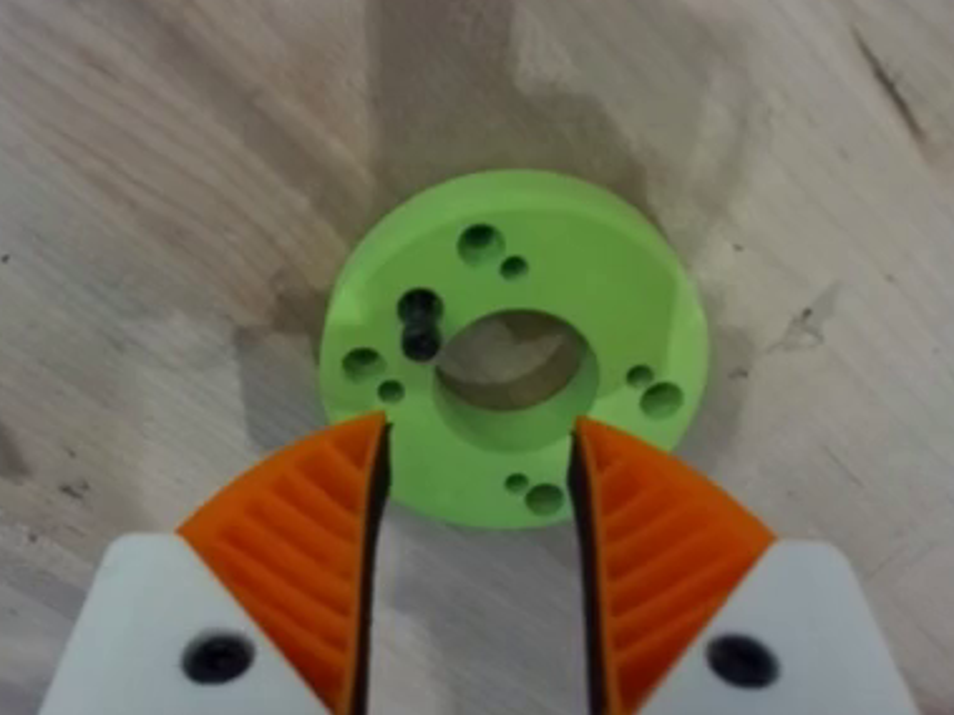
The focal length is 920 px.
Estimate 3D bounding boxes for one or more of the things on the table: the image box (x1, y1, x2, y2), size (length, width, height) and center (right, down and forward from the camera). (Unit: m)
1. green plastic ring: [320, 171, 710, 529], [0.084, 0.083, 0.021], [0.007, -0.003, 0.216] m

